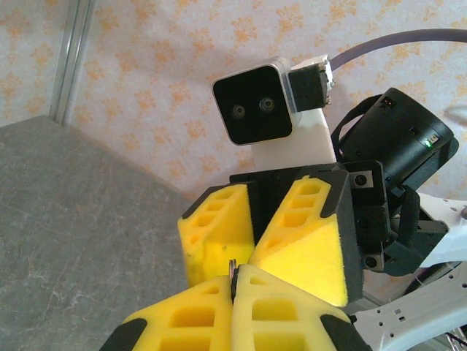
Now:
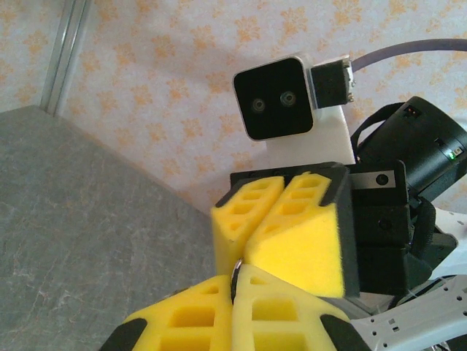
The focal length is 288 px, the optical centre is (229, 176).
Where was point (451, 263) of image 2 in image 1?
[444, 249]
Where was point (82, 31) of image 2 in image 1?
[85, 41]
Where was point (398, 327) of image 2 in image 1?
[404, 317]
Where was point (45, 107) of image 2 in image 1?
[54, 116]
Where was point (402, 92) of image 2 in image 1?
[402, 82]
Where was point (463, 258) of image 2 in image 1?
[458, 244]
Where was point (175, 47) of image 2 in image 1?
[175, 51]
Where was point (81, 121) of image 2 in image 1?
[88, 128]
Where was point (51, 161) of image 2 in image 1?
[61, 167]
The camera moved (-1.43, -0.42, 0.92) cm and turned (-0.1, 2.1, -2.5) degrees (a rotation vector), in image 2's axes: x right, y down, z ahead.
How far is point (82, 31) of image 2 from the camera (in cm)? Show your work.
In image 1: (85, 41)
Lens distortion: small
Corrected for the turn = (85, 41) rotated by (0.1, -2.1, 2.5) degrees = (78, 31)
Shift in x = 78 - 82 = -4 px, too small to triangulate
Depth ≈ 64.1 cm
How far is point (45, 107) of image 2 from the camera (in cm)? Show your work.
In image 1: (54, 116)
Lens distortion: small
Corrected for the turn = (54, 116) rotated by (0.1, -2.1, 2.5) degrees = (42, 106)
Shift in x = 42 - 45 = -3 px, too small to triangulate
Depth ≈ 71.2 cm
